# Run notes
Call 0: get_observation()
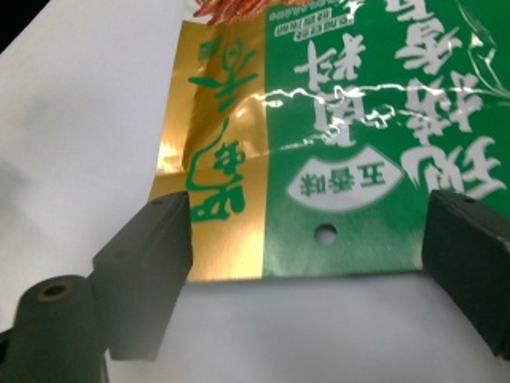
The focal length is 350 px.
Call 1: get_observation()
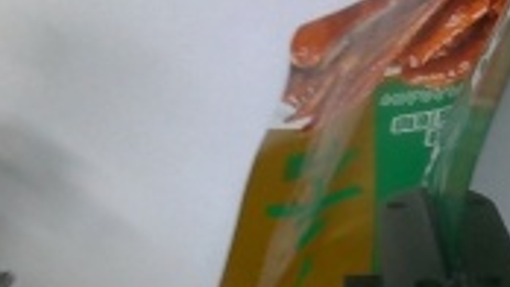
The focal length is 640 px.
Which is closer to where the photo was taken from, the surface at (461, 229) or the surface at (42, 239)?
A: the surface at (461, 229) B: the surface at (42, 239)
A
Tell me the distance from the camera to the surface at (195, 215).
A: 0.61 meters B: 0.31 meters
B
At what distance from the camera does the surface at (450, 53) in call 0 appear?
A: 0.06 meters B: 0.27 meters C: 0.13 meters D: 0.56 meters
C
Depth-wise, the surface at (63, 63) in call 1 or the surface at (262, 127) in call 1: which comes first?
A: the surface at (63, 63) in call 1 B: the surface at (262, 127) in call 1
B
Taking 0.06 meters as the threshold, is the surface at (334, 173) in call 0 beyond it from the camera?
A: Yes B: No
A
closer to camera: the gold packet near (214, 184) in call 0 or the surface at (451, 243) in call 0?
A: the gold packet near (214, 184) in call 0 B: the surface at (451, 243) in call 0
B
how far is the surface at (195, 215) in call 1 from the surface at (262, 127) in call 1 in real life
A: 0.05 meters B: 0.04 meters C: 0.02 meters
A
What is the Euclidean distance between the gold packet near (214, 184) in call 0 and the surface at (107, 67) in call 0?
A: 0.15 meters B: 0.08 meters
A
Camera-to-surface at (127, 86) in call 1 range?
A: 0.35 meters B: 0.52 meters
A
